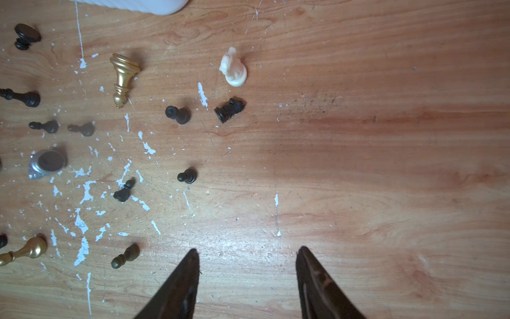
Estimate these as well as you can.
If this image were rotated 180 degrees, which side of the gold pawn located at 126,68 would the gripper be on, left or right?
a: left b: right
a
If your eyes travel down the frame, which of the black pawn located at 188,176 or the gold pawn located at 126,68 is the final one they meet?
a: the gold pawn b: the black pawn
b
